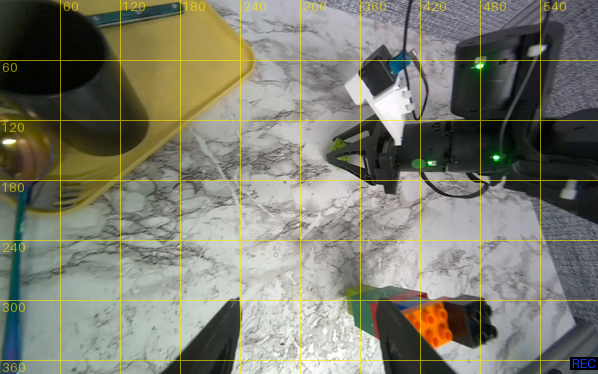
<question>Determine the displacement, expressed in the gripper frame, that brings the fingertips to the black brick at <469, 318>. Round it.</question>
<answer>Travel 14 centimeters to the right, 8 centimeters down and 5 centimeters forward.</answer>
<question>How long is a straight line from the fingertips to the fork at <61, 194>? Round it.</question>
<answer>Distance is 26 centimeters.</answer>
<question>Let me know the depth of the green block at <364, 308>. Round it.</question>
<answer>Somewhere near 23 centimeters.</answer>
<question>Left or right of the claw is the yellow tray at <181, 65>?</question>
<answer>Hmm, left.</answer>
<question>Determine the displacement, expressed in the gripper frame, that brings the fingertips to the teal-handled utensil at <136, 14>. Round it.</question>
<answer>21 centimeters to the left, 15 centimeters up and 26 centimeters forward in the gripper frame.</answer>
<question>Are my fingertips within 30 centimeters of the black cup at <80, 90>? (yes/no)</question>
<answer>Yes</answer>
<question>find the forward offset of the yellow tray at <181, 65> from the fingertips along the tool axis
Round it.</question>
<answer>24 centimeters forward.</answer>
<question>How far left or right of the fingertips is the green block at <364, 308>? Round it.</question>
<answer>Best guess: 6 centimeters to the right.</answer>
